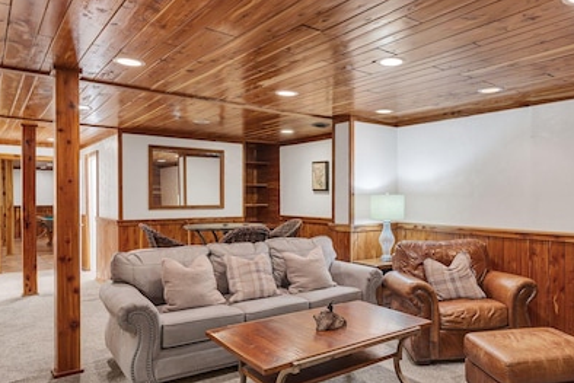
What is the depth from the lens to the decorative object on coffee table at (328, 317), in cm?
284.8
